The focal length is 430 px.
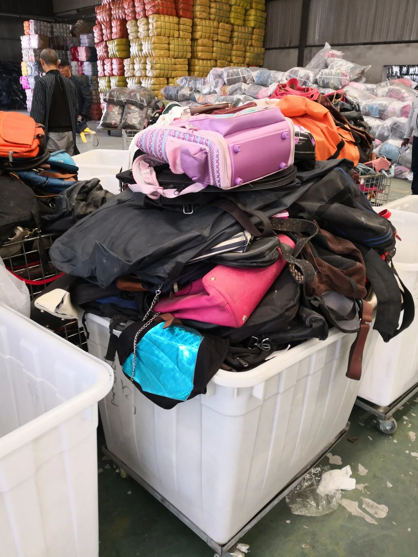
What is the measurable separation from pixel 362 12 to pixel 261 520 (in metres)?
9.23

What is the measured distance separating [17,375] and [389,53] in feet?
29.1

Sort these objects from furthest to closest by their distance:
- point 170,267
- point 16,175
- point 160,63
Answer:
point 160,63, point 16,175, point 170,267

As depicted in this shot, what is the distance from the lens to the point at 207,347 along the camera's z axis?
92 cm

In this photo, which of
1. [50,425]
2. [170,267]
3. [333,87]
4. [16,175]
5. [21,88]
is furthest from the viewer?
[21,88]

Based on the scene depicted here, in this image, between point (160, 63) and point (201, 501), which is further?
point (160, 63)

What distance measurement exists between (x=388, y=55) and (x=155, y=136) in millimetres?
8399

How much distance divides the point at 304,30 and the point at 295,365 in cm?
985

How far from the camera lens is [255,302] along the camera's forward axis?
0.99 metres

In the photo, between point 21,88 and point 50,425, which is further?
point 21,88

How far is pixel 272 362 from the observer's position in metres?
0.97

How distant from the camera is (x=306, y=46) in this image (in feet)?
30.1

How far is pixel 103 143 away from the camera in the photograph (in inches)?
301

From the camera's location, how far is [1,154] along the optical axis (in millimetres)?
1329

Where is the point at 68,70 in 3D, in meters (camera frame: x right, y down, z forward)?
(-1.50, -2.22, 4.54)

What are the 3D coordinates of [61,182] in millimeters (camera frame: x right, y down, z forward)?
(-514, -335, 1484)

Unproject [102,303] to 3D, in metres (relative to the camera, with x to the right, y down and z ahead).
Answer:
(-0.28, 0.07, 1.14)

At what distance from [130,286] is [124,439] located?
1.84ft

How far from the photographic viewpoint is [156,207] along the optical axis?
1.14m

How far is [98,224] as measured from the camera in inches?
44.8

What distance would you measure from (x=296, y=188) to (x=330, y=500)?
100cm

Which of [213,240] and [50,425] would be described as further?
[213,240]

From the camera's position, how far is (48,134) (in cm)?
371
